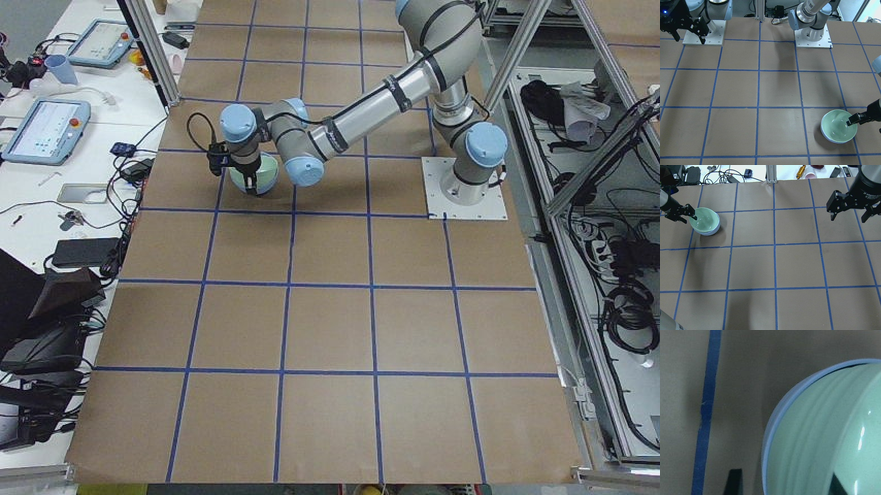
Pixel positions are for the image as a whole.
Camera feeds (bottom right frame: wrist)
[request] Along the gripper's forward direction, how far do the fingertips have left to the green bowl near (x=872, y=439)?
A) 3.4 in B) 2.2 in
[reply] A)
[request] Before grasping the green bowl near (x=872, y=439), what lateral and vertical alignment move is needed?
A) left 3.6 in, up 0.1 in B) right 3.6 in, up 0.1 in
[reply] B)
